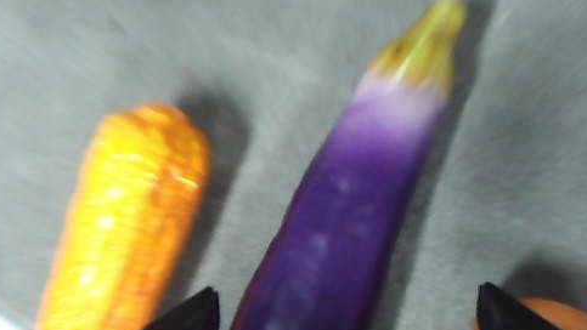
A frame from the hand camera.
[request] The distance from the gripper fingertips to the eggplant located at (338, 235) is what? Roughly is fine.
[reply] The eggplant located at (338, 235) is 0.06 meters away.
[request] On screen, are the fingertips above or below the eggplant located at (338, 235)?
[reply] The fingertips appear below the eggplant located at (338, 235) in the 2D image.
